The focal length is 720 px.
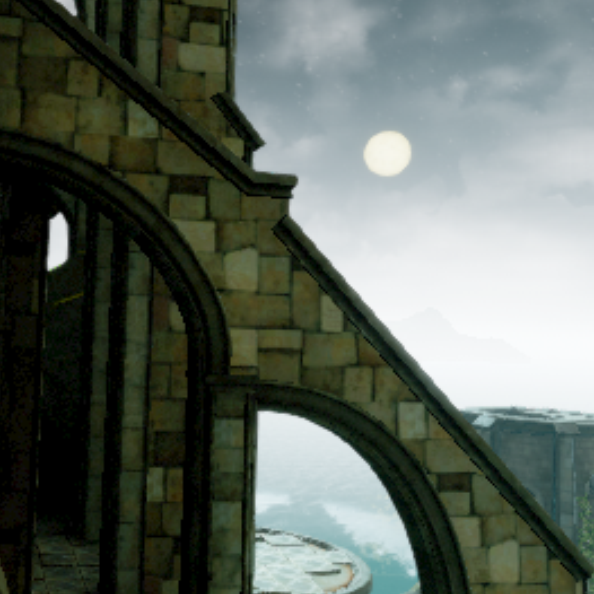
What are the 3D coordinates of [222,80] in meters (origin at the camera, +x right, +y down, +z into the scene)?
(-1.61, -4.54, 14.93)

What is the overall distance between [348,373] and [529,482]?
28369mm

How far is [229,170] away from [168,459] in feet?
21.3

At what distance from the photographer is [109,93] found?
9751 mm

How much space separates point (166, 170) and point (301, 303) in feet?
9.08

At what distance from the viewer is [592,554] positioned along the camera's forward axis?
3644 centimetres

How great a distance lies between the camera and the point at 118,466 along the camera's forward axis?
45.0ft

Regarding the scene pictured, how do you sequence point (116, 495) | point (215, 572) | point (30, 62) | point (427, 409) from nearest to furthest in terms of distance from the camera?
1. point (30, 62)
2. point (215, 572)
3. point (427, 409)
4. point (116, 495)

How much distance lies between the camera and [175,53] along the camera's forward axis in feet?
47.6

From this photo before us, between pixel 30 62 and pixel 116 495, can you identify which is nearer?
pixel 30 62

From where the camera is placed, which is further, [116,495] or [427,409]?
[116,495]

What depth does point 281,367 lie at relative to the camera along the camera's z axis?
420 inches

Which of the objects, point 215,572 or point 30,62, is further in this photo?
point 215,572

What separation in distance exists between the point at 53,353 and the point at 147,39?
959 centimetres

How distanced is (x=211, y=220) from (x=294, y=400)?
288 centimetres

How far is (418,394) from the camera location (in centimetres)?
1154

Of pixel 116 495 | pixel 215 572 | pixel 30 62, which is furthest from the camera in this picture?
pixel 116 495

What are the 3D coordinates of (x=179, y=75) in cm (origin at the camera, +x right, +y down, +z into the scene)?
(-245, -457, 1455)

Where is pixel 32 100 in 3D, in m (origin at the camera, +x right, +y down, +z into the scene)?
(-3.62, -2.71, 9.29)

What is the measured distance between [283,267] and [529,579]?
6.05 metres

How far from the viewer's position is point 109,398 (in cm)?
1388

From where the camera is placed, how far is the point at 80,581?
1463 cm

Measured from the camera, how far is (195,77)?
14688 millimetres
